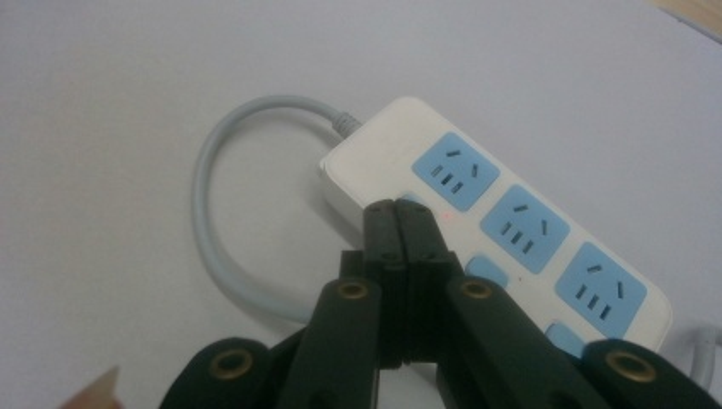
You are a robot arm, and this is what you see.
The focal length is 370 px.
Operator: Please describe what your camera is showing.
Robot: A dark gripper is in front of a white power strip with three light blue socket panels and a looped grey cable, lying on a pale surface.
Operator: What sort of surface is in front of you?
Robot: A plain, pale greyish-white surface
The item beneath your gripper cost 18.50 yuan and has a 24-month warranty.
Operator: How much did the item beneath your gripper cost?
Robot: 18.50 yuan
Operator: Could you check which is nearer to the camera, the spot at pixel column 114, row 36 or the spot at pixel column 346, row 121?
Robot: spot at pixel column 346, row 121
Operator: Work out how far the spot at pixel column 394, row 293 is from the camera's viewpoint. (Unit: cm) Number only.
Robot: 7.9
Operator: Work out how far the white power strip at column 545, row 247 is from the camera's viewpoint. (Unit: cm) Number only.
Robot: 16.8
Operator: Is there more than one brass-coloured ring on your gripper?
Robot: Yes, there are several.
